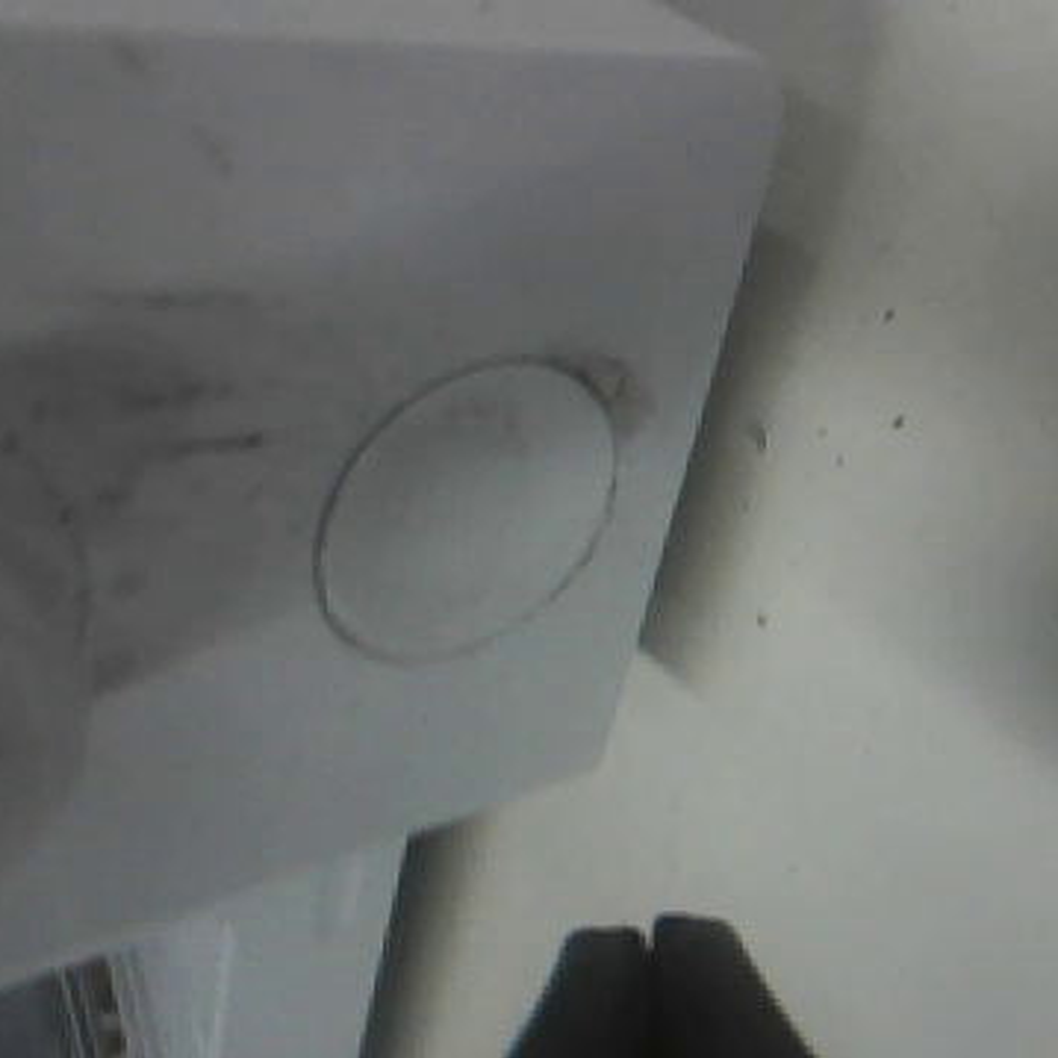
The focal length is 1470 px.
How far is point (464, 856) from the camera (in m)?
0.255
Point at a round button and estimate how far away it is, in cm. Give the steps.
Position in the image: (473, 502)
Endpoints: (345, 634), (589, 390)
Span in the image = √((589 - 345)² + (634 - 390)²) = 345 px
Actual span ≈ 3.4 cm
Depth = focal length · actual span / span in the image = 1470 · 3.4 / 345 = 14.5 cm
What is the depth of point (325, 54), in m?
0.109
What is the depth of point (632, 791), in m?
0.215
